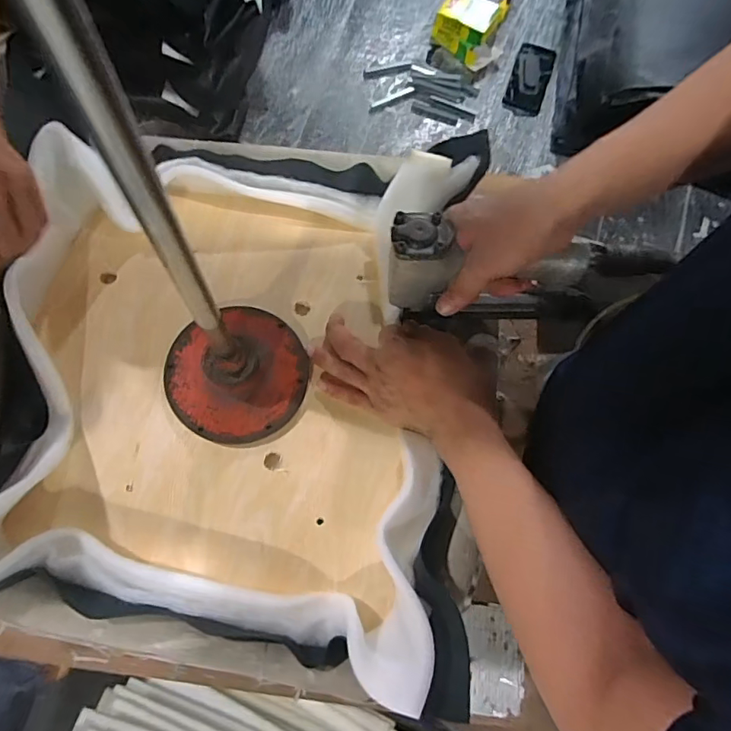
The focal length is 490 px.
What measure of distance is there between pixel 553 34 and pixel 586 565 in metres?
1.199

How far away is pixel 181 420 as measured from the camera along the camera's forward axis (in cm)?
47.6

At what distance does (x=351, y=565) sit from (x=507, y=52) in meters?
1.114

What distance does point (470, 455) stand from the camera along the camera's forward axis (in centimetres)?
41.0

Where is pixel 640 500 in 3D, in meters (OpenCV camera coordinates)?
(0.133, 0.067, 0.251)

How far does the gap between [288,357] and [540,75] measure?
0.958m

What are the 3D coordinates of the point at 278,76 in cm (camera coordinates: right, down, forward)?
(-19.1, -61.0, 105.6)

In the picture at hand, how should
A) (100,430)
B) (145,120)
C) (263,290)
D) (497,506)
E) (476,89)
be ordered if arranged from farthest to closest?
1. (476,89)
2. (145,120)
3. (263,290)
4. (100,430)
5. (497,506)

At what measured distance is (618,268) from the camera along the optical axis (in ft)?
1.493

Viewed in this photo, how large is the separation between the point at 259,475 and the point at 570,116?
977 mm

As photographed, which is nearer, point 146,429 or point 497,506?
point 497,506

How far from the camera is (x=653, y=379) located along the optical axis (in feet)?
0.897

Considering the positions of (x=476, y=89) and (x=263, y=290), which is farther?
(x=476, y=89)

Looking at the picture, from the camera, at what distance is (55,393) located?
18.35 inches

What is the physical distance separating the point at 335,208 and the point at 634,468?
423mm

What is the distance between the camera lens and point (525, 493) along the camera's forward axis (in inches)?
14.63

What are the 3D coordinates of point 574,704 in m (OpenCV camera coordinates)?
(0.119, 0.196, 0.287)

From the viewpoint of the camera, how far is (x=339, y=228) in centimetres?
58.2

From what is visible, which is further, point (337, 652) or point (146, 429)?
point (146, 429)

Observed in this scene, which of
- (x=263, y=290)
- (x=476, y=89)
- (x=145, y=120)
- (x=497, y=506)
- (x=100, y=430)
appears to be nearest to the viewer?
(x=497, y=506)

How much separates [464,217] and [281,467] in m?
0.285

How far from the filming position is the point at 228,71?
0.955m

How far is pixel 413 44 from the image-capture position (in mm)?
1120
